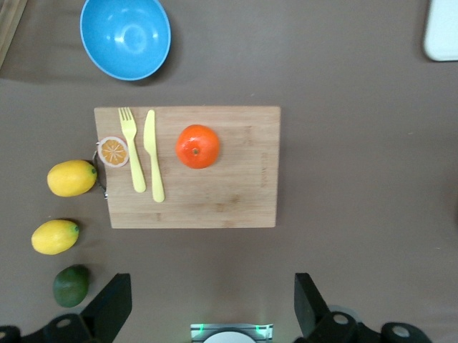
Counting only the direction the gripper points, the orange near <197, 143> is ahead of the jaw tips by 298mm.
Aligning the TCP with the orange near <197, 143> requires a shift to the left.
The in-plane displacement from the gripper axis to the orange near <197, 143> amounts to 45mm to the left and 88mm up.
